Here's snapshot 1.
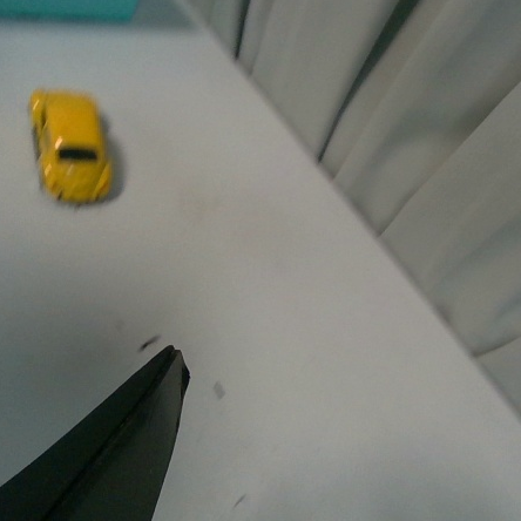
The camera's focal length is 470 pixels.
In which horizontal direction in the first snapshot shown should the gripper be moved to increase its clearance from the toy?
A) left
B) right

B)

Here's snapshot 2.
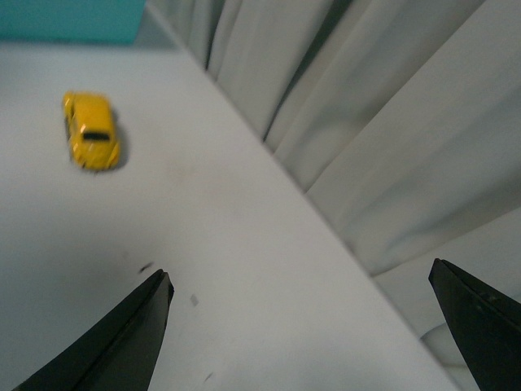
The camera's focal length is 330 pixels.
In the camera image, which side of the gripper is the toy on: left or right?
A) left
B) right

A)

